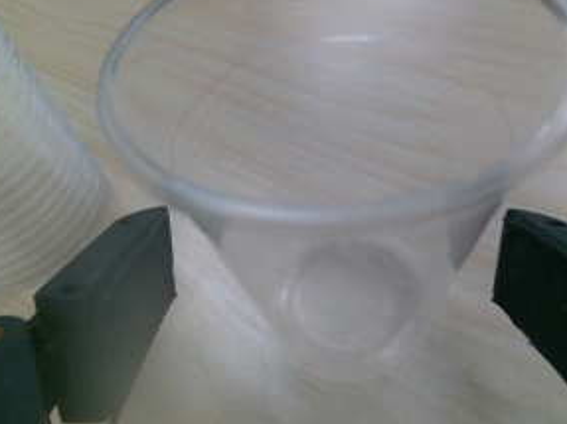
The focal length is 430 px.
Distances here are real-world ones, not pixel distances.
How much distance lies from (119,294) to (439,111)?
0.156m

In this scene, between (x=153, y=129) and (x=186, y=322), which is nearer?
(x=186, y=322)

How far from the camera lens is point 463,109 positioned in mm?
181

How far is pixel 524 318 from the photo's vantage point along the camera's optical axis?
0.285ft

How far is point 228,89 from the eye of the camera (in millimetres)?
212

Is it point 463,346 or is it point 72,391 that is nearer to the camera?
point 72,391

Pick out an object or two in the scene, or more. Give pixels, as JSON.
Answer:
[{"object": "single clear cup", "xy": [348, 196]}]

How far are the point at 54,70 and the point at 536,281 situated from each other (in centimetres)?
26.0

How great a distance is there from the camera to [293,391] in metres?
0.122

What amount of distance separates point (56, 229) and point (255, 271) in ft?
0.236

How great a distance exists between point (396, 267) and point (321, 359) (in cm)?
3.7

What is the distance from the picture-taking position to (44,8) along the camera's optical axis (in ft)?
0.973

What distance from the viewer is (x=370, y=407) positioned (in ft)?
0.384

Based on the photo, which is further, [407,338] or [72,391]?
[407,338]

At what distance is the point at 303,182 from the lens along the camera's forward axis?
0.553 ft

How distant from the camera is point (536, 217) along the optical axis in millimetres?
88

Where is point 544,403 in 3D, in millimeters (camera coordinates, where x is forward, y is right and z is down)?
(111, 69, 50)

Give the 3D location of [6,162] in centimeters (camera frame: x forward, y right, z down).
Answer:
(13.1, -8.3, -1.5)
